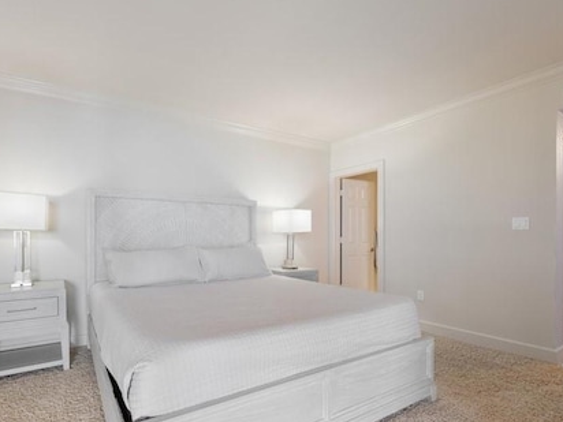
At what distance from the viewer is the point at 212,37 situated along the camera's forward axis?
2311 millimetres

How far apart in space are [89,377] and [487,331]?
359cm

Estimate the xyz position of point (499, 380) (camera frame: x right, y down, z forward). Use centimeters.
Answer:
(155, 126, 256)

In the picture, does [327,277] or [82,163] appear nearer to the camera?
[82,163]

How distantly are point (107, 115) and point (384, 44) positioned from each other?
2505 mm

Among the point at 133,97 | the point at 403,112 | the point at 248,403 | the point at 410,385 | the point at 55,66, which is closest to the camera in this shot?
the point at 248,403

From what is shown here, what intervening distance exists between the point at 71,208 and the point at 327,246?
11.4 feet

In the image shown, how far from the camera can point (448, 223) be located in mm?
3733

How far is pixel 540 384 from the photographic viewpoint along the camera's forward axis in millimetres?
2534

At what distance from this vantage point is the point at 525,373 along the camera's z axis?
8.94 feet

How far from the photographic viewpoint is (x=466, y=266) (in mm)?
3572

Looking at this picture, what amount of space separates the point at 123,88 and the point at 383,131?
310cm

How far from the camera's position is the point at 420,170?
4.01m

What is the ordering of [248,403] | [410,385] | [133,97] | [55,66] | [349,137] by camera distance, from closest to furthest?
[248,403]
[410,385]
[55,66]
[133,97]
[349,137]

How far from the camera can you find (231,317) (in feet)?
5.47

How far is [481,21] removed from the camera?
7.98 ft

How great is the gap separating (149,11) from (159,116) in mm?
1498

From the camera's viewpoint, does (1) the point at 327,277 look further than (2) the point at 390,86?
Yes

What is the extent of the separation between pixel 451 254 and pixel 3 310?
412 centimetres

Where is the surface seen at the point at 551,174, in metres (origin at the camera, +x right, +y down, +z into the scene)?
(2.18, -0.28, 3.15)

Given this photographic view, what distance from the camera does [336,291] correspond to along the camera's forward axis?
8.17 ft

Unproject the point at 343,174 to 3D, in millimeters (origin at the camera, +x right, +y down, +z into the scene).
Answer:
(813, -497, 4873)
